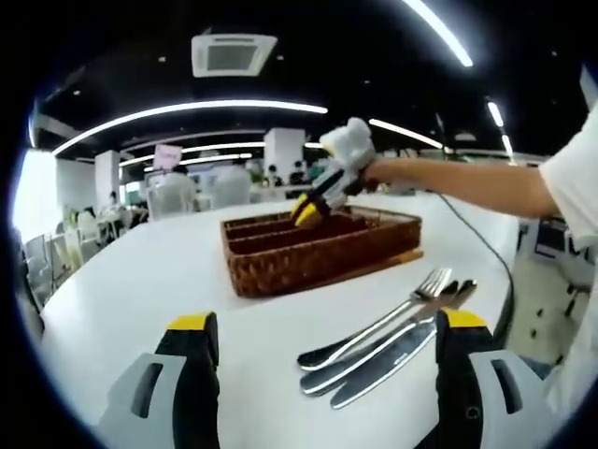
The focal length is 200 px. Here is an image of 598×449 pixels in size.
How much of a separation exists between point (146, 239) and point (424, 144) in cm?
502.7

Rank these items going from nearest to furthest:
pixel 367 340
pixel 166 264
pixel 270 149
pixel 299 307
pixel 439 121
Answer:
pixel 367 340 → pixel 299 307 → pixel 166 264 → pixel 439 121 → pixel 270 149

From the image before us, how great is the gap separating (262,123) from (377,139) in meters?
2.545

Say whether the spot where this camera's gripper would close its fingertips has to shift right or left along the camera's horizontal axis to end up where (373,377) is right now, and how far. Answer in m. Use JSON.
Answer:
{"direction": "right", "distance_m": 0.040}

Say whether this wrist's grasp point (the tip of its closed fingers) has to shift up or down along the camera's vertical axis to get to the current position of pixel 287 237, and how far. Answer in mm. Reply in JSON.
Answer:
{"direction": "up", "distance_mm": 41}

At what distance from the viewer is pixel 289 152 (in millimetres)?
3856

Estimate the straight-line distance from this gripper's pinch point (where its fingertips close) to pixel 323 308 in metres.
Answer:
0.070

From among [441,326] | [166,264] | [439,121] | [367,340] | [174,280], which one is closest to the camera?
[441,326]

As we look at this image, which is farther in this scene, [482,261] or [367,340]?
[482,261]

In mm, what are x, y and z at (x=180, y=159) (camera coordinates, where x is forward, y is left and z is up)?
(2211, 1947, 1018)

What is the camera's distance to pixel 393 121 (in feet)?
11.687

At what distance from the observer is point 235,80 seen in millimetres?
2064

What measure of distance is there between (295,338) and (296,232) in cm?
19.4

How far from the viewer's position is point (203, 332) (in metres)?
0.076

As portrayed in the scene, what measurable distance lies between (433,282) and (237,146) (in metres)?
4.785

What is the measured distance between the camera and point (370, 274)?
25.2 cm

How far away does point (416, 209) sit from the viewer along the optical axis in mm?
752

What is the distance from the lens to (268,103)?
272.0 centimetres

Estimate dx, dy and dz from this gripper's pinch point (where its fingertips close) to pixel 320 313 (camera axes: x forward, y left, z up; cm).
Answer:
(5.5, -0.6, -2.9)

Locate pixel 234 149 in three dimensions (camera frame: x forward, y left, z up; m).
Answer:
(4.069, 1.938, 1.902)

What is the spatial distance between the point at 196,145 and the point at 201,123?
0.601 meters

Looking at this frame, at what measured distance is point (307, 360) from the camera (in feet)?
0.401

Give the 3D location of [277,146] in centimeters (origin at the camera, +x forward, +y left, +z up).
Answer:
(375.2, 82.1, 172.5)

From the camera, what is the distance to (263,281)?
0.210 meters

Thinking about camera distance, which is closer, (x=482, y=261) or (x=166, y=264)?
(x=482, y=261)

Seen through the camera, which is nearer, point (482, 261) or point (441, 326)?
point (441, 326)

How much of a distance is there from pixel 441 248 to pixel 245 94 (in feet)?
11.372
